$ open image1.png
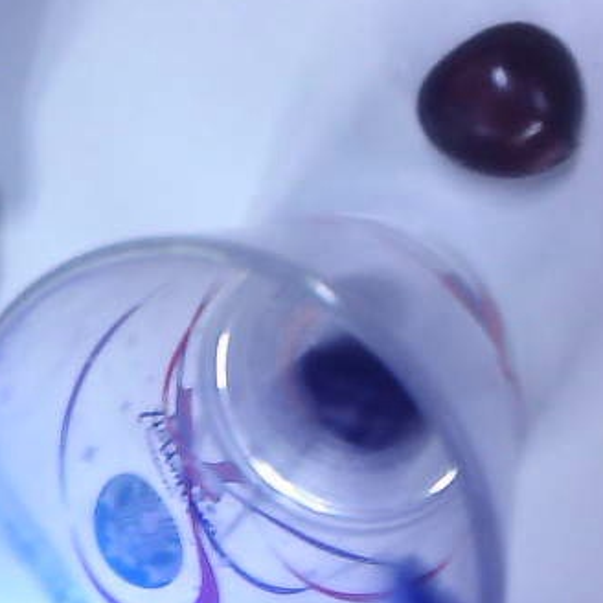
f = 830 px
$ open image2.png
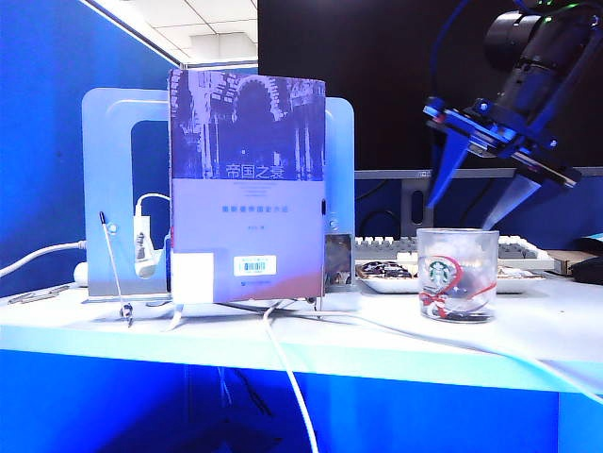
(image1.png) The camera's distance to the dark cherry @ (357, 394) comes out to 0.187 m.
